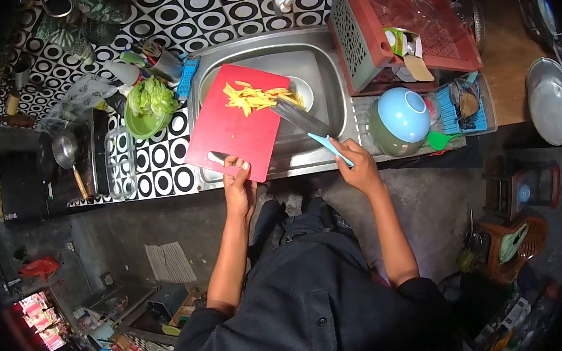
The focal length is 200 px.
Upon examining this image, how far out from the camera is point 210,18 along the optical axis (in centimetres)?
45.5

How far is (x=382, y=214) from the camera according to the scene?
39.7cm

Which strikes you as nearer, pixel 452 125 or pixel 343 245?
pixel 343 245

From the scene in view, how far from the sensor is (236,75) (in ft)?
1.505

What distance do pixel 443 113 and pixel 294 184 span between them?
3.443ft

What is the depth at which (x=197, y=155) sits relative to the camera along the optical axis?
1.357 ft

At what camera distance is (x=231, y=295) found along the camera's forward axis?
37.9cm

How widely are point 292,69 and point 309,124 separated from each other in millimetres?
232

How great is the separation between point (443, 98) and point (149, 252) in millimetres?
2354

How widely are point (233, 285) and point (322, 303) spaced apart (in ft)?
0.771

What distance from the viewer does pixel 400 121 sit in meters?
0.487

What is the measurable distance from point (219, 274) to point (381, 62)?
55.6cm

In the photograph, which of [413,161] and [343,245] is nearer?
[343,245]

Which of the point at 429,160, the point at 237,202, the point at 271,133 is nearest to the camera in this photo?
the point at 237,202

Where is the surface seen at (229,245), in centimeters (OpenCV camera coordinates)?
(-10.9, 14.9, 40.3)

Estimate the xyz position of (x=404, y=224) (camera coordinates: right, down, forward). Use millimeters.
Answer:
(1043, 426, 1447)

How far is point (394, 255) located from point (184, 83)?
2.637 ft

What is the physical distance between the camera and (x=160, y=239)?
152.9 cm

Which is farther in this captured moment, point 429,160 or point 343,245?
point 429,160

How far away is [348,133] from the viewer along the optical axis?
586mm

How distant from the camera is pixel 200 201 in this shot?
58.45 inches

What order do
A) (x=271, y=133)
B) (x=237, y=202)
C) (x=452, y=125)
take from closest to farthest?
(x=237, y=202)
(x=271, y=133)
(x=452, y=125)

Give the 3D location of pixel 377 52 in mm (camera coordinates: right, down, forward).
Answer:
(189, -238, 306)
